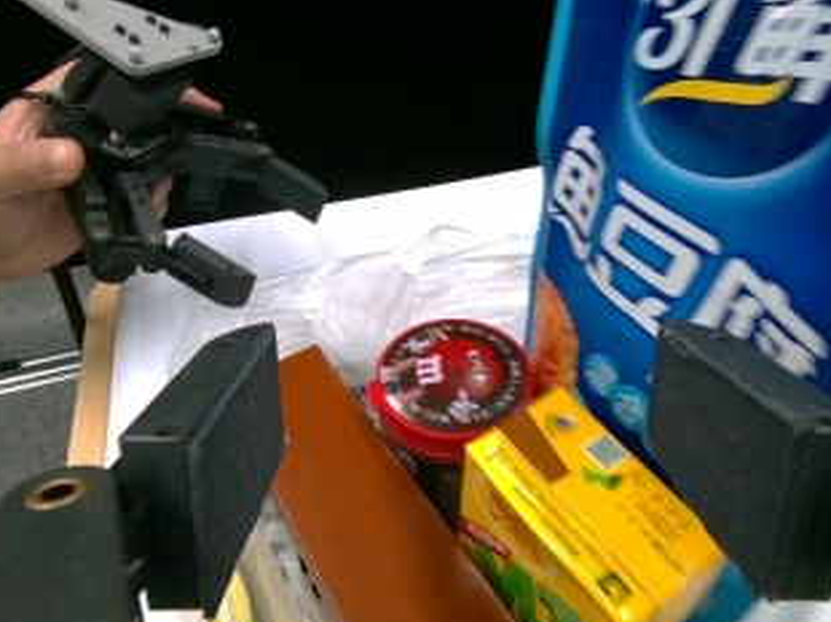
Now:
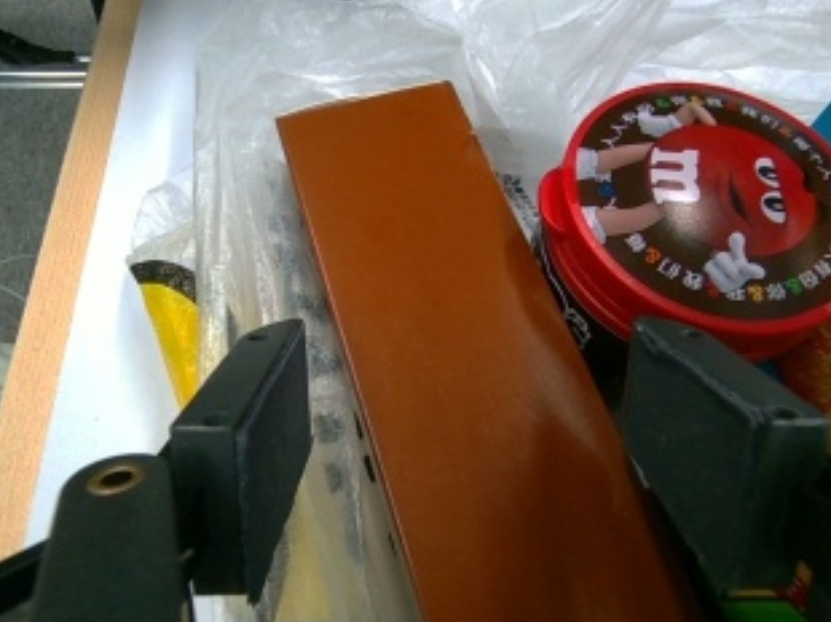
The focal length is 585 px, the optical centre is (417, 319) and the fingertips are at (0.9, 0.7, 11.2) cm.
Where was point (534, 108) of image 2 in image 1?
[365, 345]
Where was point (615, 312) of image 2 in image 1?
[421, 446]
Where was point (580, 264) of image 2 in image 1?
[394, 425]
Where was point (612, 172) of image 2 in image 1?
[399, 376]
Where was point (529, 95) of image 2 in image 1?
[360, 338]
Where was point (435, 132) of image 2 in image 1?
[312, 374]
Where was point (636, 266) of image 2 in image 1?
[417, 419]
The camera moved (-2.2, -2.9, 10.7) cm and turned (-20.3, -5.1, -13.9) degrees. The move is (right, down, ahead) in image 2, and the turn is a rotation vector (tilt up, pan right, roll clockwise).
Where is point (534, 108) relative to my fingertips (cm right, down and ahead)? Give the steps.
Match in image 1: (365, 345)
Lens distortion: small
Corrected for the turn = (365, 345) rotated by (20.3, 5.1, 13.9) degrees = (437, 126)
Parallax in x = 437 − 534 = -97 px
Pixels from centre = 437 − 417 = 20 px
Depth = (focal length × move right − pixels from centre × move ahead) / parallax = (585 × (-2.2) − 20 × 10.7) / (-97) = (-1287 − 214) / (-97) = -1501 / (-97) = 15.5 cm
Right of the camera = (x − centre x) × depth / focal length = (534 − 417) × 15.5 / 585 = 3.1 cm
Down from the camera = (y − centre y) × depth / focal length = (108 − 319) × 15.5 / 585 = -5.6 cm
From the fingertips = (right, down, depth) − fingertips = (3.1, -5.6, 15.5) − (0.9, 0.7, 11.2) = (2.2, -6.3, 4.3) cm
Between the fingers? no
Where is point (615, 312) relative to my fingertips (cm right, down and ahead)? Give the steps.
Match in image 1: (421, 446)
Lens distortion: small
Corrected for the turn = (421, 446) rotated by (20.3, 5.1, 13.9) degrees = (468, 242)
Parallax in x = 468 − 615 = -147 px
Pixels from centre = 468 − 417 = 51 px
Depth = (focal length × move right − pixels from centre × move ahead) / parallax = (585 × (-2.2) − 51 × 10.7) / (-147) = (-1287 − 545.7) / (-147) = -1832.7 / (-147) = 12.5 cm
Right of the camera = (x − centre x) × depth / focal length = (615 − 417) × 12.5 / 585 = 4.2 cm
Down from the camera = (y − centre y) × depth / focal length = (312 − 319) × 12.5 / 585 = -0.1 cm
From the fingertips = (right, down, depth) − fingertips = (4.2, -0.1, 12.5) − (0.9, 0.7, 11.2) = (3.3, -0.8, 1.3) cm
Between the fingers? maybe
